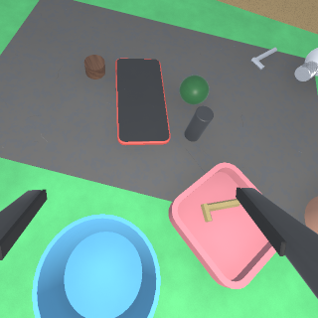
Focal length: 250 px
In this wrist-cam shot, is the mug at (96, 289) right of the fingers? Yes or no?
No.
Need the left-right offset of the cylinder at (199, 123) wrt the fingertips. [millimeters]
71 mm to the right.
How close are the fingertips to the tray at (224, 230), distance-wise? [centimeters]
22 cm.
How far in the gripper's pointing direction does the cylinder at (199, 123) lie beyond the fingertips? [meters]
0.19 m.
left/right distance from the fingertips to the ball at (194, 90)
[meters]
0.07 m to the right.
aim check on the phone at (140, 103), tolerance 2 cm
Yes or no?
Yes.
